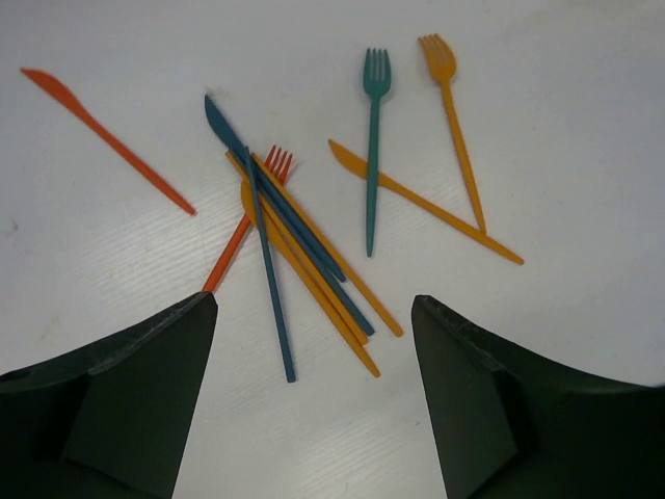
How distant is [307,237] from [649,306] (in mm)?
291

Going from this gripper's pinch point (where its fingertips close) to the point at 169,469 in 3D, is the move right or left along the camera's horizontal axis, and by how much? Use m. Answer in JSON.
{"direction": "left", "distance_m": 0.038}

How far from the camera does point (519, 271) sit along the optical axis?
334 millimetres

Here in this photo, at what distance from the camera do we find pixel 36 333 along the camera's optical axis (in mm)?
318

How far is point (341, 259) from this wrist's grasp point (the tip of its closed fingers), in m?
0.178

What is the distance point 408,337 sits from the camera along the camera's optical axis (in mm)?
327

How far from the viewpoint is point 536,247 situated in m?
0.336

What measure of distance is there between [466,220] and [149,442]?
0.295 meters

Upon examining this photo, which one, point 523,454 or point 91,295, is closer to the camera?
point 523,454

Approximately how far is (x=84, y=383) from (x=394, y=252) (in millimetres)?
279

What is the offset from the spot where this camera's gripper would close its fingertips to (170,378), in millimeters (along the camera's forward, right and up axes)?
(-39, -37, -17)

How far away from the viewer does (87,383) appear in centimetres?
7.3

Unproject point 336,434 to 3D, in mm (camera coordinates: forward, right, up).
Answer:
(320, 6, -141)

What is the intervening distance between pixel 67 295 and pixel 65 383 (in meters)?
0.300

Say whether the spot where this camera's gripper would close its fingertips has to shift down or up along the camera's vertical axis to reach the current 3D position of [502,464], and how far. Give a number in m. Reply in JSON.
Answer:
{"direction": "down", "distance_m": 0.022}

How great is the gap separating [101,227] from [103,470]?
11.51 inches

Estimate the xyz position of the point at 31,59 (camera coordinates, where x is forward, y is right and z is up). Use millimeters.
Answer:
(334, -247, 163)

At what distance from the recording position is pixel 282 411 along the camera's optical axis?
320 millimetres

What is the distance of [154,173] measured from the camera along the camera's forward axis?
329mm

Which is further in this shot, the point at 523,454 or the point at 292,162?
the point at 292,162

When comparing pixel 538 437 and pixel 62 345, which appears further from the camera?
pixel 62 345

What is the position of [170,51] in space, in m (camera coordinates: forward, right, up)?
(0.339, -0.132, 0.172)

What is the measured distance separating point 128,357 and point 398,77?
32.6 cm

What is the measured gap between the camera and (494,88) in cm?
34.5

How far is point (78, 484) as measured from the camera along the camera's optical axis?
73mm
